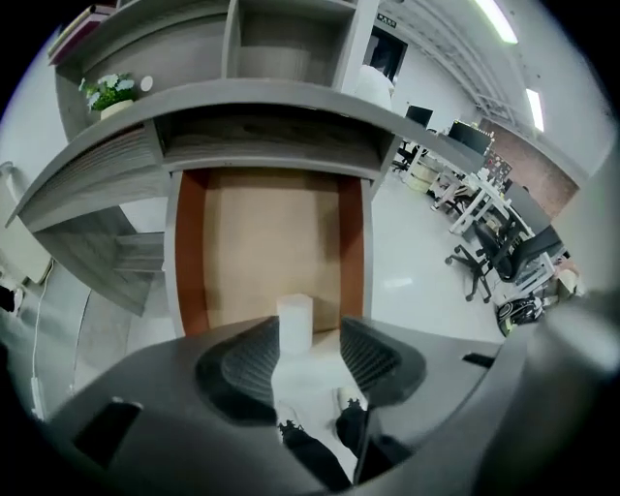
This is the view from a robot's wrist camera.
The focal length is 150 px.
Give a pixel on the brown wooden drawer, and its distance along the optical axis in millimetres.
x=267, y=242, 162 millimeters
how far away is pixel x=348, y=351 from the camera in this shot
around 84 millimeters
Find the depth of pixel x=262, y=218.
around 160 millimeters
